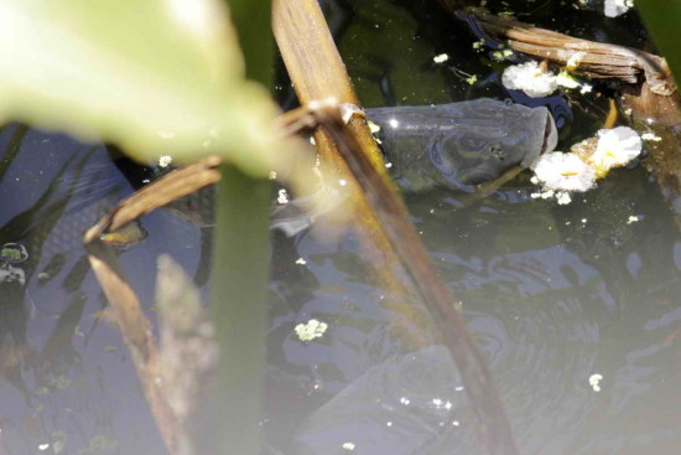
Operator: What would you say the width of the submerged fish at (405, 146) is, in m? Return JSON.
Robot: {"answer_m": 0.116}
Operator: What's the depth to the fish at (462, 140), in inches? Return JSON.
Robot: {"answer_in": 43.1}
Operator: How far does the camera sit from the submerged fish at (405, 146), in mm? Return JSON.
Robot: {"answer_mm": 1088}
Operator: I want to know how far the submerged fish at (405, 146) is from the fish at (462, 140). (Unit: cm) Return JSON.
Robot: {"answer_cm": 5.2}
